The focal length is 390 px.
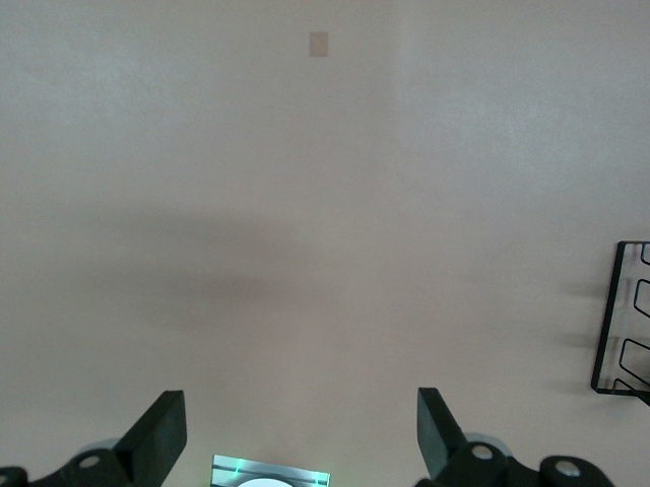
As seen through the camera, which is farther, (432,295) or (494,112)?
(432,295)

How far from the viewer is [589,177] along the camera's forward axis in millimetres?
514

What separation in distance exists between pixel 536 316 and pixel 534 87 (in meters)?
0.310

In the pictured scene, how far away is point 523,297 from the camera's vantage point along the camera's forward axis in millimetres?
555

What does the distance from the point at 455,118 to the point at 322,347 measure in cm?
37.2

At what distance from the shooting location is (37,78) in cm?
53.4

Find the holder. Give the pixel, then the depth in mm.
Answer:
(623, 326), 552 mm

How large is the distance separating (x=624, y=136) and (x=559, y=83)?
4.31 inches

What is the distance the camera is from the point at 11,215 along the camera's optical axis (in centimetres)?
57.8

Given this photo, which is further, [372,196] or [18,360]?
[18,360]

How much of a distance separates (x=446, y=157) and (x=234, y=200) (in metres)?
0.295

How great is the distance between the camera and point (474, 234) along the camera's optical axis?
1.774 ft

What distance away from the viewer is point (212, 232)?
56.4 cm

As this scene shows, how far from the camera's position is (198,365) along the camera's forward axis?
2.001 feet

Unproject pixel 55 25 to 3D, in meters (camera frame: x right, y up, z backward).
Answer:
(-0.361, 0.294, -0.518)

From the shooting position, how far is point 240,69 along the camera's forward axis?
51.4cm

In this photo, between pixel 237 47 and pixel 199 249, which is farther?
pixel 199 249

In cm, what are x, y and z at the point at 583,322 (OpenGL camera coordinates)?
(36.4, -10.6, -55.6)
